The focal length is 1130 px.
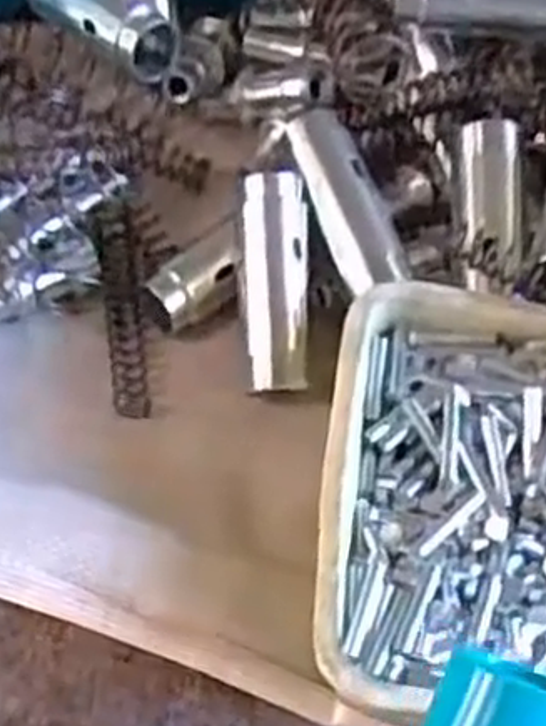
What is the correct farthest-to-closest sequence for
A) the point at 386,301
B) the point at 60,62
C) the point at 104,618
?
the point at 60,62 > the point at 386,301 > the point at 104,618

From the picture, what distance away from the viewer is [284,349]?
1.218ft

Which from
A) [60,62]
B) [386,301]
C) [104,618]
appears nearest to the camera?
[104,618]

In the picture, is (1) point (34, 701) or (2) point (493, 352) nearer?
(1) point (34, 701)

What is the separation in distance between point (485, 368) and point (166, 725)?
146 mm

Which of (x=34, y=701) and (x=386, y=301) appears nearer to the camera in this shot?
(x=34, y=701)

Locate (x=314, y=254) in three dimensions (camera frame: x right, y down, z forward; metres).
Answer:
(0.013, -0.034, 0.384)

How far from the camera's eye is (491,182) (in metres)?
0.386

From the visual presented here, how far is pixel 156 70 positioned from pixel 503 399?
0.174 meters

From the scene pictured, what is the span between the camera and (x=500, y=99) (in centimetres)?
41.1

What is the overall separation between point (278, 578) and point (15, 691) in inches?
3.39

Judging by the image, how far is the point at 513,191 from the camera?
385 millimetres

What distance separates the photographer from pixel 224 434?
37.5 centimetres

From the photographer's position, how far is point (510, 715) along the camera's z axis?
226mm

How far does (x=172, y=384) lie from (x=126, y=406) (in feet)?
0.061

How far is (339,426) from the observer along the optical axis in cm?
33.3

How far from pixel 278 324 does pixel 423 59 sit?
110mm

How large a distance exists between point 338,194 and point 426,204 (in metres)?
0.047

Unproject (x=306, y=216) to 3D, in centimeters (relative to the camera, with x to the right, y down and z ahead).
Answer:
(1.0, -4.6, 38.0)

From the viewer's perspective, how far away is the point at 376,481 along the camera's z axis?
13.25 inches

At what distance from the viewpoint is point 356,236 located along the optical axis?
381mm

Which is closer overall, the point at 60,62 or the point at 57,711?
the point at 57,711

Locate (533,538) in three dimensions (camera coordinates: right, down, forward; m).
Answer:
(0.075, 0.051, 0.330)
